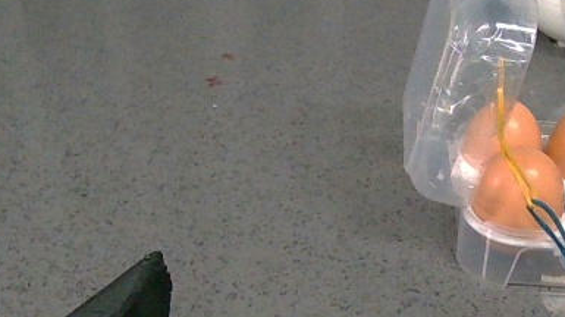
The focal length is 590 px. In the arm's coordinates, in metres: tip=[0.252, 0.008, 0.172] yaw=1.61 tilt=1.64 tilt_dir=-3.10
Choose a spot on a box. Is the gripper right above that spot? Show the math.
Box: pixel (533, 260)
Where the gripper would land: below the picture
Gap right in the picture ≈ 0.073 m
Gap up in the picture ≈ 0.131 m
Picture right, in the arm's axes = (cos(yaw), sin(yaw)) = (cos(1.61), sin(1.61)) = (-0.039, 0.999)
Picture up, in the arm's axes = (-sin(yaw), cos(yaw)) = (-0.999, -0.039)
Move = gap right * picture right + gap up * picture up = 0.073 * (-0.039, 0.999) + 0.131 * (-0.999, -0.039) = (-0.134, 0.068) m
Goal = tip + move = (0.252, 0.008) + (-0.134, 0.068) = (0.118, 0.076) m
Distance to move = sqrt((-0.134)^2 + 0.068^2) = 0.150 m
Lined up (within 0.02 m)? 0.150 >= 0.02, so no
